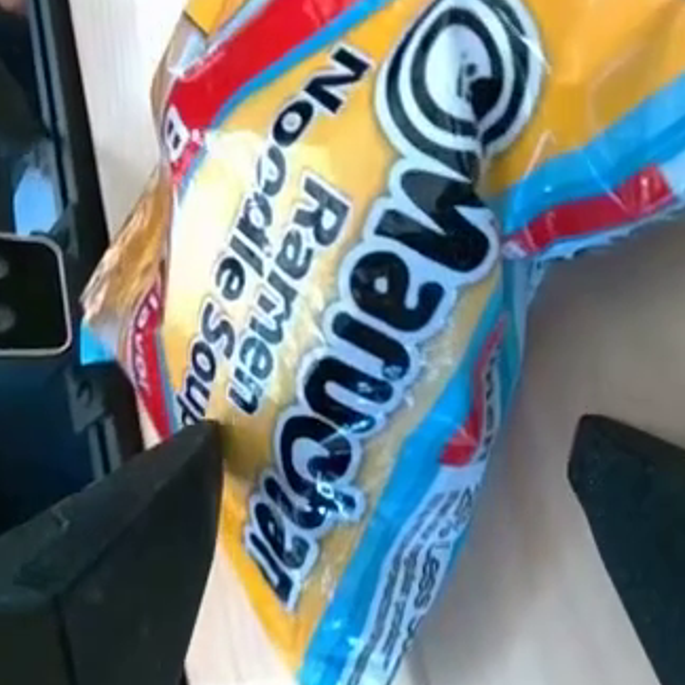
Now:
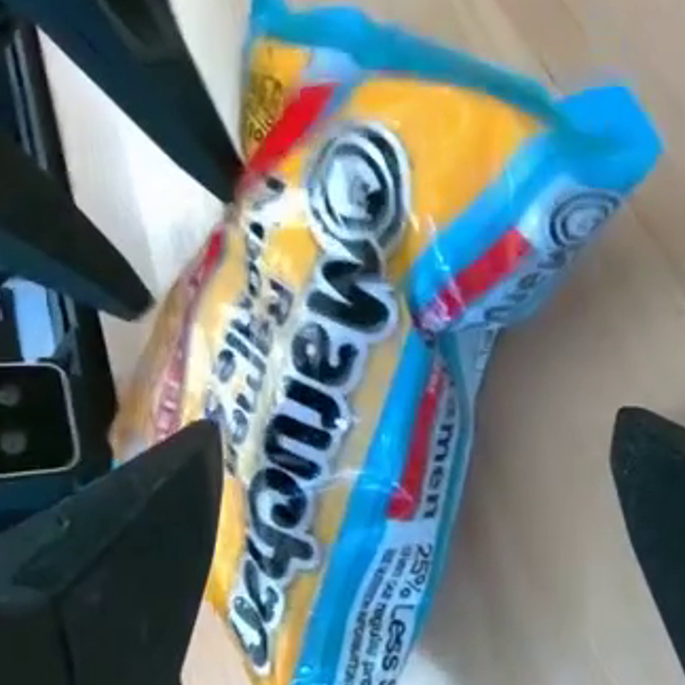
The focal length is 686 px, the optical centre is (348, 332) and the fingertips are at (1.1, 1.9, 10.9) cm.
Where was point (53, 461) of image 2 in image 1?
[43, 343]
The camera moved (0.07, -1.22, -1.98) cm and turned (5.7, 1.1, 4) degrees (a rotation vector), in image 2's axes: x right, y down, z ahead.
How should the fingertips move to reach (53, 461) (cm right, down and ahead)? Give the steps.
Same point in image 1: (43, 343)
Lens distortion: small
Corrected for the turn = (43, 343) rotated by (-5.7, -1.1, -4) degrees = (28, 434)
Shift in y = 434 − 461 = -27 px
Pixels from centre = 434 − 332 = 102 px
Depth = (focal length × move down − pixels from centre × move ahead) / shift = (686 × (-1.22) − 102 × (-1.98)) / (-27) = (-836.92 − (-201.96)) / (-27) = -634.96 / (-27) = 23.5 cm
Right of the camera = (x − centre x) × depth / focal length = (53 − 348) × 23.5 / 686 = -10.1 cm
Down from the camera = (y − centre y) × depth / focal length = (461 − 332) × 23.5 / 686 = 4.4 cm
From the fingertips = (right, down, depth) − fingertips = (-10.1, 4.4, 23.5) − (1.1, 1.9, 10.9) = (-11.2, 2.5, 12.6) cm
Would the fingertips close on that exact spot? no
